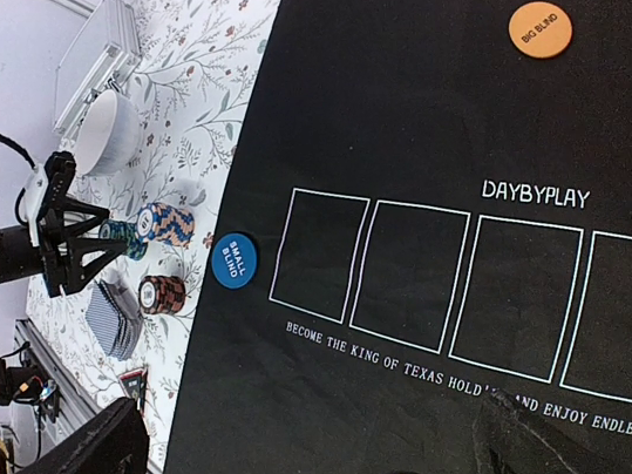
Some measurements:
How much greater is the camera distance to the white bowl @ <110, 131> than to point <312, 399> (cm)? Answer: around 13.1 cm
How much greater is the camera distance to the silver metal case @ <93, 49> than to point <271, 445> (cm)? Answer: around 22.9 cm
How much greater is the camera distance to point <497, 157> than to point <52, 460> (cm)? Answer: around 18.5 cm
How much greater is the camera distance to point <201, 234> than to point <446, 36> (cm)? Answer: around 12.2 cm
Guess how far point <534, 210> is from the lens. In cm, please. Answer: around 22.7 cm
Please estimate how far point <497, 157> lies from the silver metal case @ <93, 49>. In cm, please. Answer: around 62.3 cm
How far would I have to move to get from the white bowl @ <110, 131> to point <446, 36> in a straight line (cm)? Answer: around 38.2 cm
